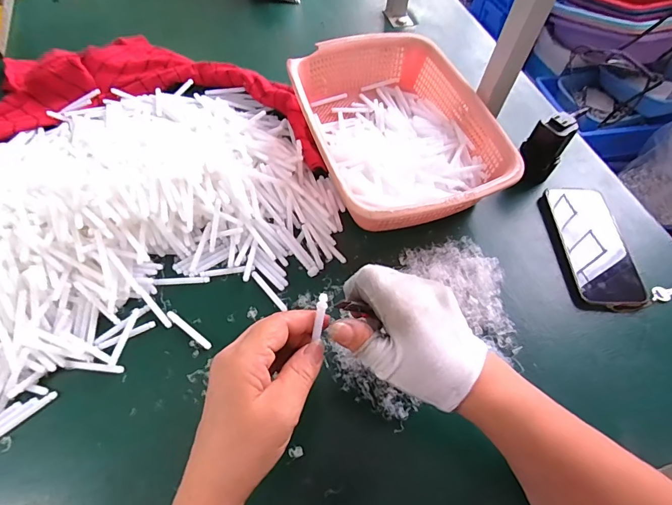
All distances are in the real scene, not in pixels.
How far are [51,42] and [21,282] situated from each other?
508 mm

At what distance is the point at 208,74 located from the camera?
578 millimetres

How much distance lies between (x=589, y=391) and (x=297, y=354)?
0.30 meters

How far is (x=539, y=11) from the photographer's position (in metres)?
0.42

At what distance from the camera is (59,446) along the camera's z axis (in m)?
0.33

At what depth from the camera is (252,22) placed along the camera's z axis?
2.397 feet

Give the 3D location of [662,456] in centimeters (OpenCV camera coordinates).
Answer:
(29.6, 18.5, 35.5)

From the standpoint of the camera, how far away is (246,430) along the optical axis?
0.766ft

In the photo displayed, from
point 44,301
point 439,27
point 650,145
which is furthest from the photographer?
point 650,145

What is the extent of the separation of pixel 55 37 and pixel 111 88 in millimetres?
232

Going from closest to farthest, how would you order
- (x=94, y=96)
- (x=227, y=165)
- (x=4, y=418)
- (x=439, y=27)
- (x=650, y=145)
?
(x=4, y=418) → (x=227, y=165) → (x=94, y=96) → (x=439, y=27) → (x=650, y=145)

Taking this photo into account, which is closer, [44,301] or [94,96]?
[44,301]

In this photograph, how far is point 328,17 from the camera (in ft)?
2.41

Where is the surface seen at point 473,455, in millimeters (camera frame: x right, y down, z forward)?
(129, 191, 368)

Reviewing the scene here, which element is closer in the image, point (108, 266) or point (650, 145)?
point (108, 266)

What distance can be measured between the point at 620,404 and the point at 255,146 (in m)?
0.48

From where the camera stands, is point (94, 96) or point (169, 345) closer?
point (169, 345)

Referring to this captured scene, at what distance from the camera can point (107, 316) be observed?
39.3 cm

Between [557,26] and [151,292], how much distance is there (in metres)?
1.56

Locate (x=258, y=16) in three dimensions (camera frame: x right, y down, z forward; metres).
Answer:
(-0.147, -0.446, 0.739)

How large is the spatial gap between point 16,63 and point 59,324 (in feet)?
1.49

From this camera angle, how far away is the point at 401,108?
1.841 ft

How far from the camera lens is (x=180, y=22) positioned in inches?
28.11
